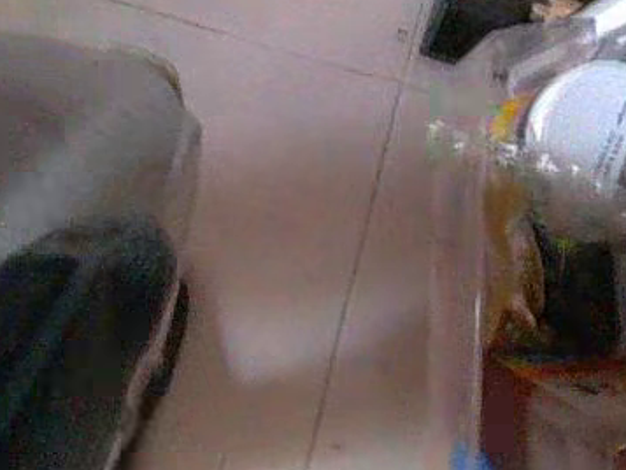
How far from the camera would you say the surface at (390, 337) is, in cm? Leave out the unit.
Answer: 57.2
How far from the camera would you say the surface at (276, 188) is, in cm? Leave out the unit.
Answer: 55.6
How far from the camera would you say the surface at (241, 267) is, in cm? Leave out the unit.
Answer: 56.3
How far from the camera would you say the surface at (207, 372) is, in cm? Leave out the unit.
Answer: 56.9
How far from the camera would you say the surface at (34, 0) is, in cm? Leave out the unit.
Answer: 52.7
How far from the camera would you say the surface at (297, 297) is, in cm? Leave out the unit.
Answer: 56.7
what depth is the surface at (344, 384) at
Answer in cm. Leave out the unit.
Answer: 57.4
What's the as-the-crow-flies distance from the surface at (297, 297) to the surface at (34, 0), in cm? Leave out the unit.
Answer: 29.8
